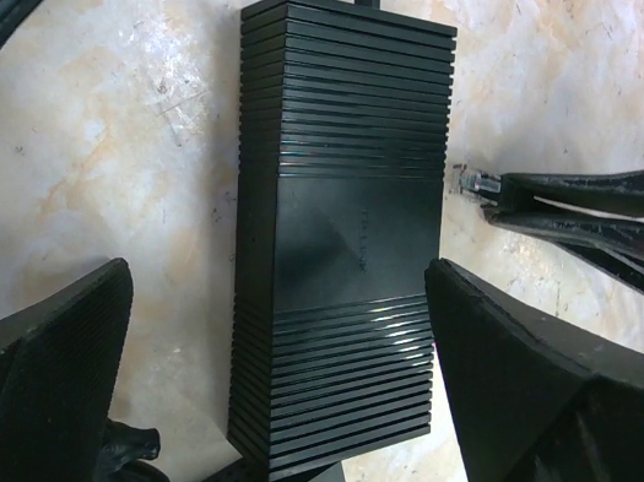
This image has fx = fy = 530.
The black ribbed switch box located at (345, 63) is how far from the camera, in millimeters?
153 mm

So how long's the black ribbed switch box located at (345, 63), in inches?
5.4 in

